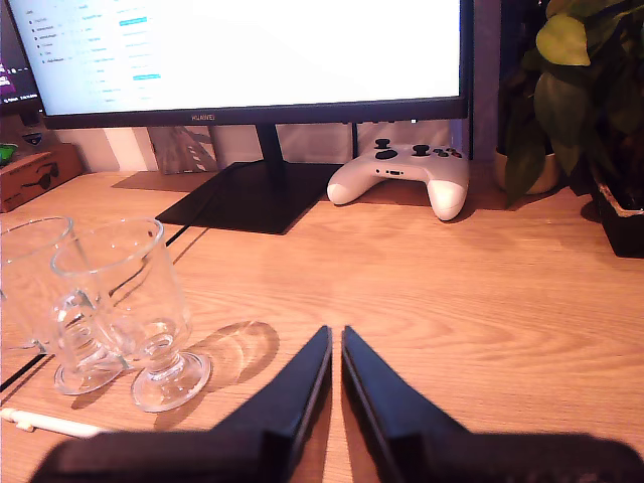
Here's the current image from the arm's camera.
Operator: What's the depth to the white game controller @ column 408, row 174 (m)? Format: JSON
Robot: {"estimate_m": 0.477}
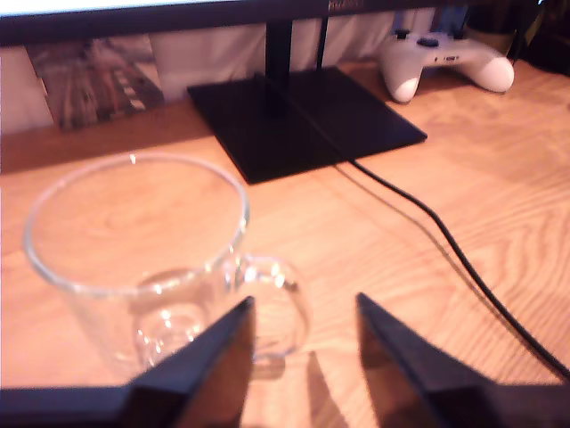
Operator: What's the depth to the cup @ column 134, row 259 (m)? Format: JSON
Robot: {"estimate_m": 0.254}
